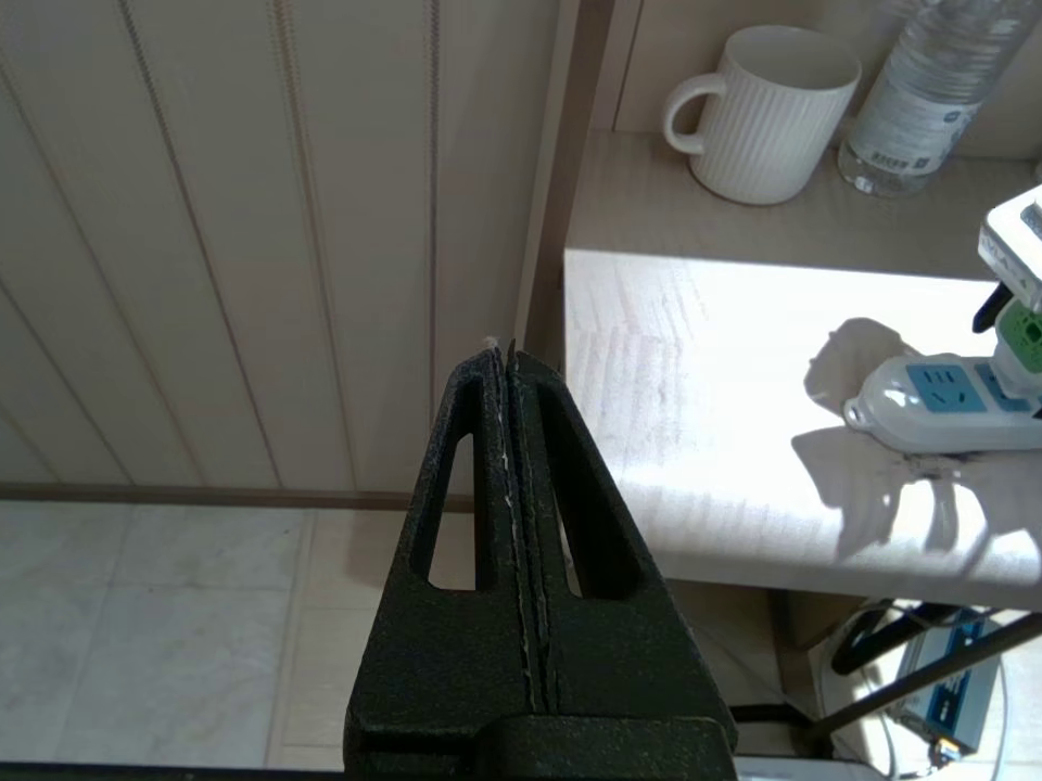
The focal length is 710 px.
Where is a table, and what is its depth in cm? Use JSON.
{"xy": [700, 358], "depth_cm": 43.3}
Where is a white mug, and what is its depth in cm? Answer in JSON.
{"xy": [765, 113], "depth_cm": 47.9}
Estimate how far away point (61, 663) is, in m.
1.05
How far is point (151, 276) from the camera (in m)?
0.74
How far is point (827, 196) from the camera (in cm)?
53.8
